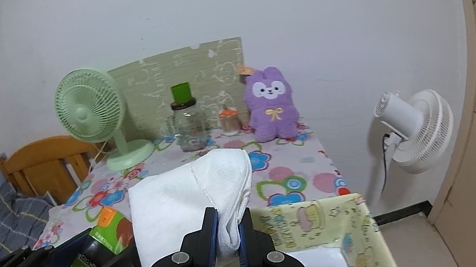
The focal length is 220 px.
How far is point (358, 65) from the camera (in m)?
0.588
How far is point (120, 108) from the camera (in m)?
0.507
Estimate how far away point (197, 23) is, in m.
0.559
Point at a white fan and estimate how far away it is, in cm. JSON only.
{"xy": [413, 120], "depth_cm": 47.6}
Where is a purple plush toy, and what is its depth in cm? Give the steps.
Position in the image: (268, 99)
Edges: (249, 110), (292, 99)
Apparent size = √((292 - 249)² + (110 - 99)²) = 44 px
Actual size ≈ 12.1 cm
Distance from the camera = focal length · actual size / apparent size = 220 · 12.1 / 44 = 60.5 cm
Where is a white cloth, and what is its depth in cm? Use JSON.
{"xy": [169, 203], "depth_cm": 12.8}
